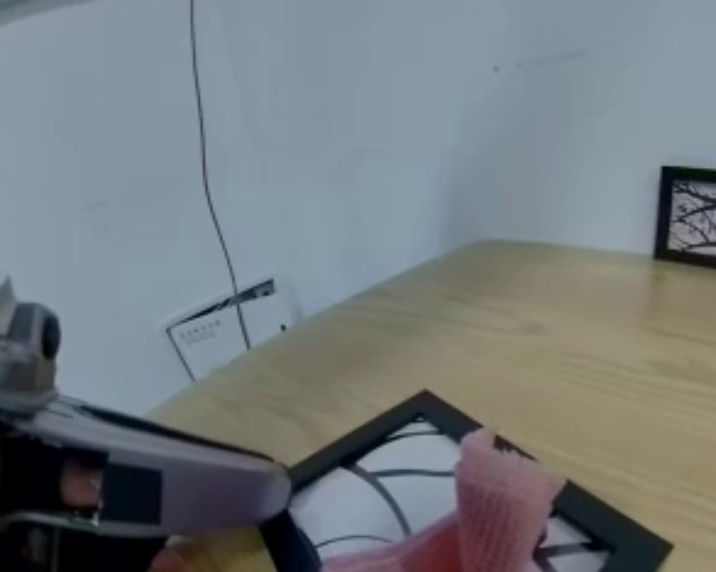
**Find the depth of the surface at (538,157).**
0.460 metres

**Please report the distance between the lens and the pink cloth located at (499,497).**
0.085 metres

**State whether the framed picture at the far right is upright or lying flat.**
Upright

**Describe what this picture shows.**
A gripper reaches over a light wooden table where a pink cloth lies on a black-framed picture, with another framed picture standing near a pale wall.

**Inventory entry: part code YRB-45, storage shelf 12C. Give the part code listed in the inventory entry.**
The part code is YRB-45.

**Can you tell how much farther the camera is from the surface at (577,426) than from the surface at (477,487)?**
0.067 metres

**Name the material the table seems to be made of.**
Light-coloured wood

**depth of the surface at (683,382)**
0.157 metres

